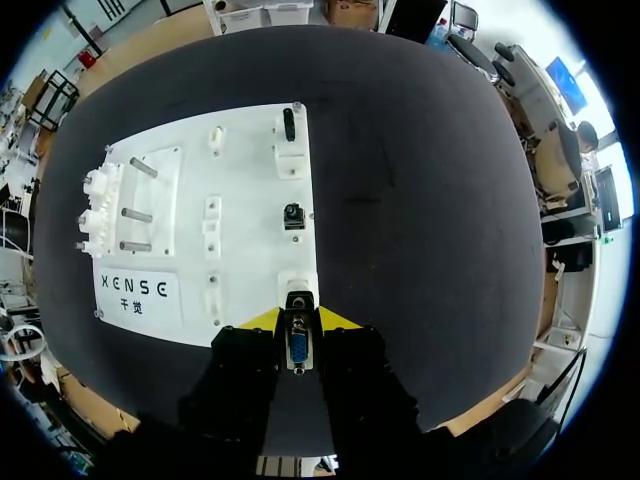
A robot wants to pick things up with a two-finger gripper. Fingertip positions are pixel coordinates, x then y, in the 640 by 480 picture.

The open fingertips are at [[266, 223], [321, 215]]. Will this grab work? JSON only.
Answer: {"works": true}

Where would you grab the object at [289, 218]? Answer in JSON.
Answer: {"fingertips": [[272, 219], [316, 220]]}

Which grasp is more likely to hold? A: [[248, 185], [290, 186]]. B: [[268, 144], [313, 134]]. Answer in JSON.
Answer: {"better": "B", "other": "misses"}

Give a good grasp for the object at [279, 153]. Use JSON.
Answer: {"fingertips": [[259, 142], [319, 135]]}

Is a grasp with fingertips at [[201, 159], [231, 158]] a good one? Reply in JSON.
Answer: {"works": false, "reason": "misses"}

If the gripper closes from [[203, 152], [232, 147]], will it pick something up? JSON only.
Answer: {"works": true}

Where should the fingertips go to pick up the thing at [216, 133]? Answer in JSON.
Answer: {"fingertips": [[203, 144], [233, 139]]}

